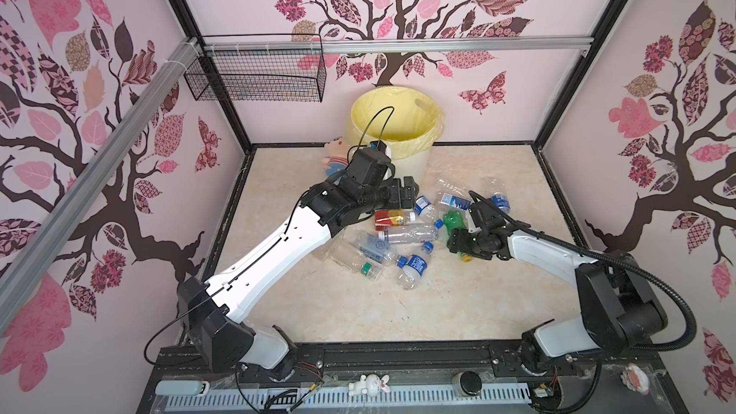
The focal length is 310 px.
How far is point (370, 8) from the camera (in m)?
0.88
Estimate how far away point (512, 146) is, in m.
1.25
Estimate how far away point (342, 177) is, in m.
0.55
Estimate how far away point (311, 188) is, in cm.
53.2
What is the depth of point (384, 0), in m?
0.87
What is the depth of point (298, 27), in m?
0.91
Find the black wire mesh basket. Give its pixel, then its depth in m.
(282, 71), 1.234 m
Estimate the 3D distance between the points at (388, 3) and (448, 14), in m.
0.18
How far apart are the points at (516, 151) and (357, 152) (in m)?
0.90
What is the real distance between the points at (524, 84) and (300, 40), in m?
0.78
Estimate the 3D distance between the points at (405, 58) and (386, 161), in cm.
58.7
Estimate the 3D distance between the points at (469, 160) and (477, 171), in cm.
5.7
